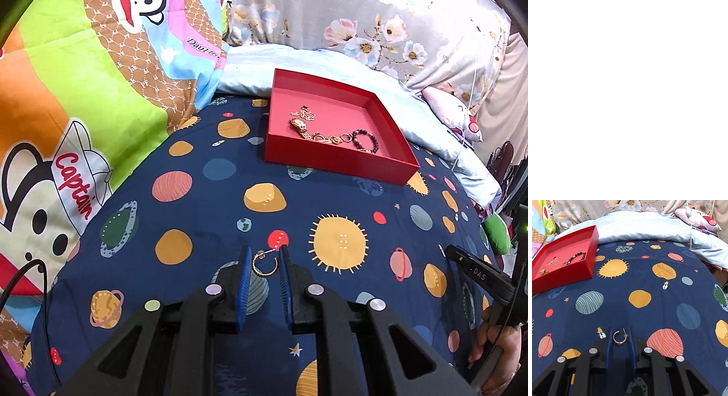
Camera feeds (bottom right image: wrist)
[INFO] the spot at x=607, y=283 camera range: 188 mm.
[INFO] camera proximity the spot at x=668, y=251 vs the spot at x=691, y=266: The spot at x=691, y=266.
[INFO] depth difference (the red box at x=557, y=282 farther than the spot at x=533, y=338): 71 mm.
